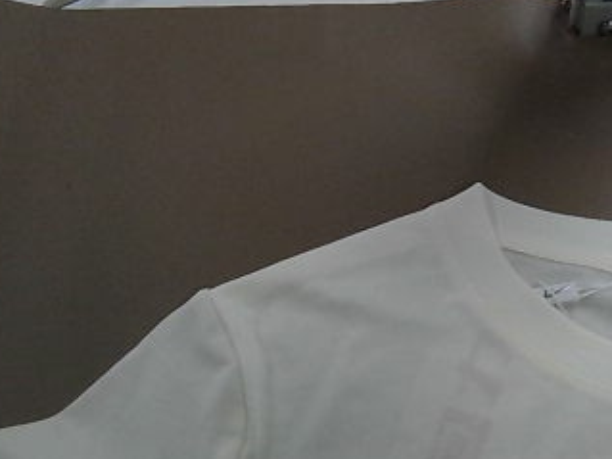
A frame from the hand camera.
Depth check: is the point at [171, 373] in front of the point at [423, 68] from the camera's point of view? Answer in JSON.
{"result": true}

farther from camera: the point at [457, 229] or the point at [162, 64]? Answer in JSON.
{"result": "point at [162, 64]"}

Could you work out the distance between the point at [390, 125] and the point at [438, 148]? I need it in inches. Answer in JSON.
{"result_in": 1.1}

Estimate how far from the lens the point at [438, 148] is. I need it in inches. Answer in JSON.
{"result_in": 16.5}

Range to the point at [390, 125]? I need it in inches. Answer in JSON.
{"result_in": 16.9}

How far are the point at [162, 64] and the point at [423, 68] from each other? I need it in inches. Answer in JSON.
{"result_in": 5.3}

